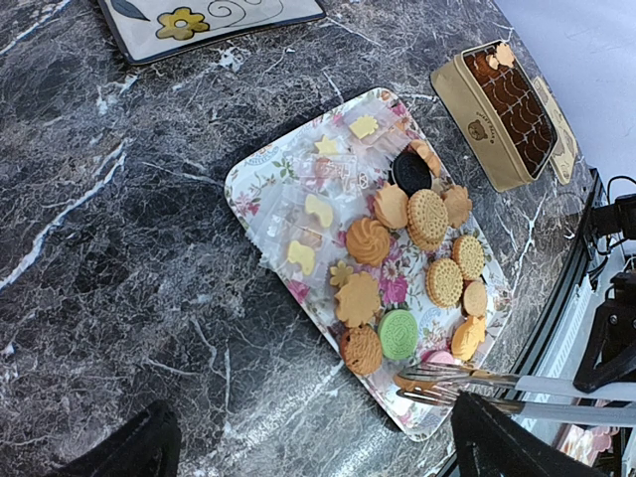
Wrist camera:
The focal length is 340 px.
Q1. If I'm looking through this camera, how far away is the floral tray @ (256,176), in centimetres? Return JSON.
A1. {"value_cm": 25.3}

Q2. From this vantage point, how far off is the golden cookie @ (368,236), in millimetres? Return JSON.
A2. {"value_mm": 274}

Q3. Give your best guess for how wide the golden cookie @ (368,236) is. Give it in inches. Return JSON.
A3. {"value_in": 1.5}

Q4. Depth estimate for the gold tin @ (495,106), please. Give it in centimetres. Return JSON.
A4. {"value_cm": 35.6}

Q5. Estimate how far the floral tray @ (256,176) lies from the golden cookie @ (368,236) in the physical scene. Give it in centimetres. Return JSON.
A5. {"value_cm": 10.0}

